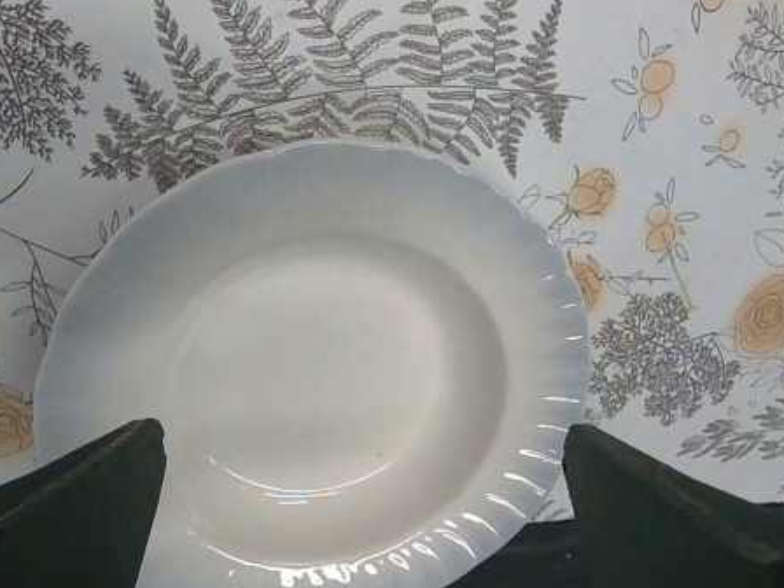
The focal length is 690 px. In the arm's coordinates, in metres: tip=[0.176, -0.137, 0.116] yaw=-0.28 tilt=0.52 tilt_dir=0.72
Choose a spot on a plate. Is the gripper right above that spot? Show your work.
Plate: at (345, 328)
Going straight down, the gripper lands at: (286, 297)
Offset right in the image ~ 0.020 m
Offset up in the image ~ -0.014 m
Image right, in the arm's axes = (cos(yaw), sin(yaw)) = (cos(-0.28), sin(-0.28)) = (0.961, -0.276)
Image up, in the arm's axes = (-sin(yaw), cos(yaw)) = (0.276, 0.961)
Move = offset right * image right + offset up * image up = 0.020 * (0.961, -0.276) + (-0.014) * (0.276, 0.961) = (0.015, -0.019) m
New position = tip + move = (0.176, -0.137) + (0.015, -0.019) = (0.191, -0.156) m
Distance to move = sqrt(0.015**2 + (-0.019)**2) = 0.024 m
Lined up (within 0.02 m)? 0.024 >= 0.02, so no
